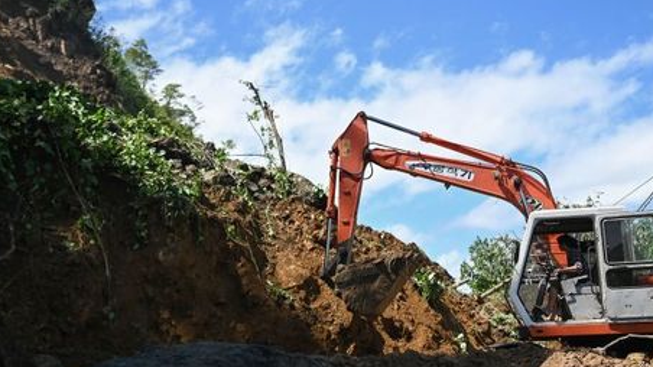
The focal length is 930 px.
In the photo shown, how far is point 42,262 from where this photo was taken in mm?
10501

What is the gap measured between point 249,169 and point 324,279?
2.90 meters

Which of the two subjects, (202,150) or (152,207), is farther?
(202,150)

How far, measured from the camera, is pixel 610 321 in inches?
419

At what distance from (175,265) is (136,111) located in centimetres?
859

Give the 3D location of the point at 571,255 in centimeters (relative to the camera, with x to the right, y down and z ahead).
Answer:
(302, 88, 1126)

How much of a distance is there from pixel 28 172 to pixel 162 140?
3.14 m

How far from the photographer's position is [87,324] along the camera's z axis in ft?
34.9

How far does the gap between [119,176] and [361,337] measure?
393 cm

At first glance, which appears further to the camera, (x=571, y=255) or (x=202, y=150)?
(x=202, y=150)

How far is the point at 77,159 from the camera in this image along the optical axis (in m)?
11.3

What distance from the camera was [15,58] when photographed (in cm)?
1730

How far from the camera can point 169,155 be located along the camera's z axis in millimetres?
13796

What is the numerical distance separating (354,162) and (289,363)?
435cm

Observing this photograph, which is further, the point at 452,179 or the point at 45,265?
the point at 452,179

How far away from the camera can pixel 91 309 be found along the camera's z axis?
35.1ft

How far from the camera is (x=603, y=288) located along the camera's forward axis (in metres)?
10.6

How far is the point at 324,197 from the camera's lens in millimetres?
15319

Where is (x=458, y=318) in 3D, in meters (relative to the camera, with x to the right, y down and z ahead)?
(2.18, 2.23, 15.16)

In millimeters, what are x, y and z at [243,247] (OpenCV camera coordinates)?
(-1142, 891, 12972)

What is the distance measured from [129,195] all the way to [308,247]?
3.00m
